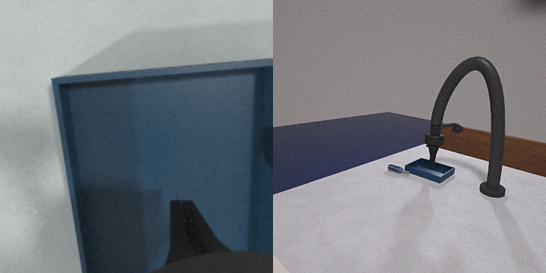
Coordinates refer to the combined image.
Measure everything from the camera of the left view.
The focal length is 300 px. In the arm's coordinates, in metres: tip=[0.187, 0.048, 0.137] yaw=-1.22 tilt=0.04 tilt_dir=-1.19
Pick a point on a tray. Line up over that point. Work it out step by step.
Tray: at (171, 158)
Going straight down, the gripper lands at: (170, 185)
Offset right in the image: about 0.000 m
Offset up in the image: about 0.020 m
Image right, in the arm's axes = (cos(yaw), sin(yaw)) = (cos(-1.22), sin(-1.22)) = (0.344, -0.939)
Image up, in the arm's axes = (-sin(yaw), cos(yaw)) = (0.939, 0.344)
Move = offset right * image right + offset up * image up = 0.000 * (0.344, -0.939) + 0.020 * (0.939, 0.344) = (0.019, 0.007) m
Goal = tip + move = (0.187, 0.048) + (0.019, 0.007) = (0.206, 0.055) m
Distance to move = sqrt(0.019^2 + 0.007^2) = 0.02025 m
Lined up to begin with (within 0.02 m)? 0.02025 >= 0.02, so no
